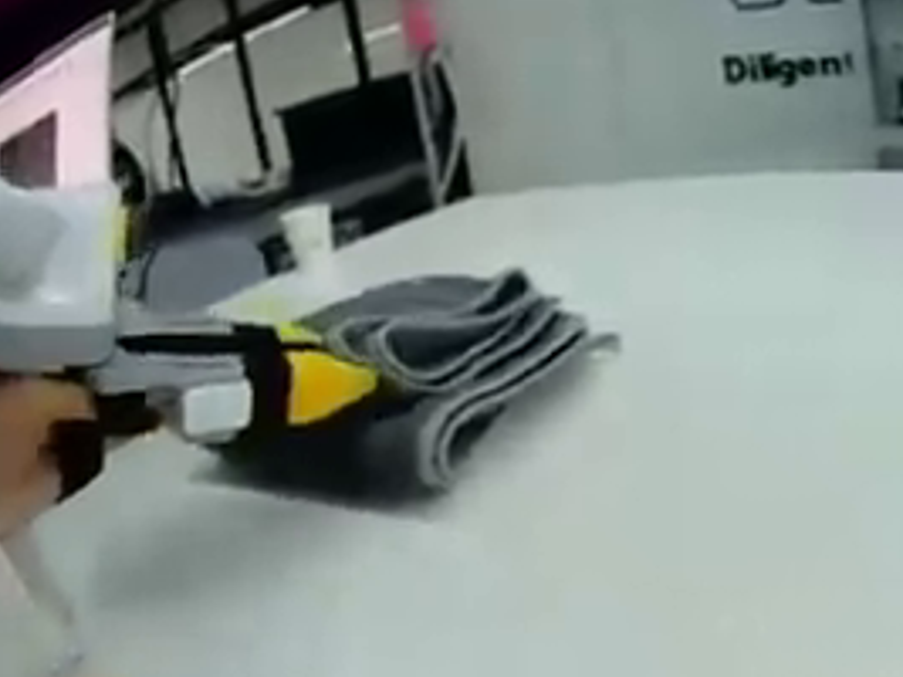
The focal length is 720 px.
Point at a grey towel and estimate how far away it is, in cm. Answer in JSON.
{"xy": [458, 346], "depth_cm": 37.3}
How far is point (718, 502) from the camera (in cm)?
28.9
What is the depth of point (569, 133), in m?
2.803
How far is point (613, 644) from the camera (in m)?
0.225
